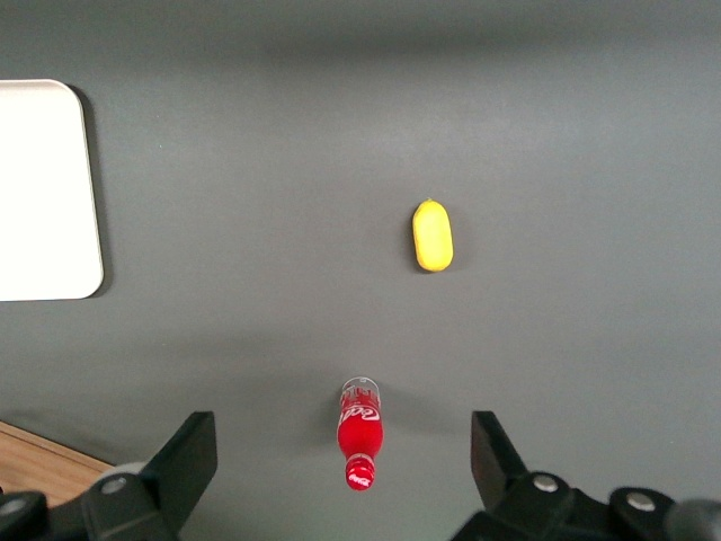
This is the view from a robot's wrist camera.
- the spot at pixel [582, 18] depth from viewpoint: 53 centimeters
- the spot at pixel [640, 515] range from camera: 8 centimeters
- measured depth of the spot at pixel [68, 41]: 51 centimeters
